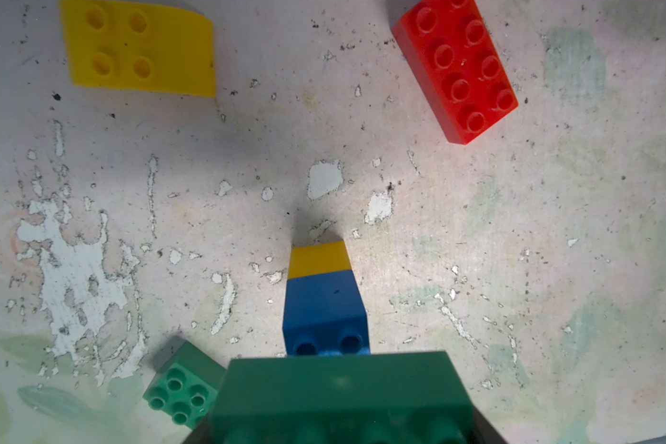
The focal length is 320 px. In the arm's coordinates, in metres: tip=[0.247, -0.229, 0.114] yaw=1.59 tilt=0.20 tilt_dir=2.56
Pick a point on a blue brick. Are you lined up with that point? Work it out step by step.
Blue brick: at (323, 308)
Going straight down, the gripper lands at: (333, 332)
Offset right in the picture: about -0.003 m
Offset up in the picture: about 0.005 m
Picture right, in the arm's axes = (cos(yaw), sin(yaw)) = (cos(1.59), sin(1.59)) = (-0.019, 1.000)
Picture up, in the arm's axes = (-sin(yaw), cos(yaw)) = (-1.000, -0.019)
Move = offset right * picture right + offset up * picture up = -0.003 * (-0.019, 1.000) + 0.005 * (-1.000, -0.019) = (-0.005, -0.003) m
Target = tip + move = (0.247, -0.229) + (-0.005, -0.003) = (0.242, -0.232) m
Length of the move = sqrt((-0.005)^2 + (-0.003)^2) = 0.006 m
Lined up (within 0.02 m)? 0.006 < 0.02, so yes
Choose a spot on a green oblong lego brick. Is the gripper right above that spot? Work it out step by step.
Green oblong lego brick: at (341, 412)
Going straight down, the gripper lands at: (333, 332)
Offset right in the picture: about -0.003 m
Offset up in the picture: about 0.022 m, after correcting for the viewing angle (in raw pixels, the point is below the landing spot)
Picture right, in the arm's axes = (cos(yaw), sin(yaw)) = (cos(1.59), sin(1.59)) = (-0.019, 1.000)
Picture up, in the arm's axes = (-sin(yaw), cos(yaw)) = (-1.000, -0.019)
Move = offset right * picture right + offset up * picture up = -0.003 * (-0.019, 1.000) + 0.022 * (-1.000, -0.019) = (-0.022, -0.003) m
Target = tip + move = (0.247, -0.229) + (-0.022, -0.003) = (0.225, -0.232) m
Length of the move = sqrt((-0.022)^2 + (-0.003)^2) = 0.022 m
Lined up (within 0.02 m)? 0.022 >= 0.02, so no
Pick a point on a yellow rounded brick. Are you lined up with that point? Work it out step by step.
Yellow rounded brick: at (137, 46)
Going straight down, the gripper lands at: (333, 332)
Offset right in the picture: about -0.078 m
Offset up in the picture: about 0.105 m
Picture right, in the arm's axes = (cos(yaw), sin(yaw)) = (cos(1.59), sin(1.59)) = (-0.019, 1.000)
Picture up, in the arm's axes = (-sin(yaw), cos(yaw)) = (-1.000, -0.019)
Move = offset right * picture right + offset up * picture up = -0.078 * (-0.019, 1.000) + 0.105 * (-1.000, -0.019) = (-0.104, -0.080) m
Target = tip + move = (0.247, -0.229) + (-0.104, -0.080) = (0.143, -0.309) m
Length of the move = sqrt((-0.104)^2 + (-0.080)^2) = 0.131 m
Lined up (within 0.02 m)? 0.131 >= 0.02, so no
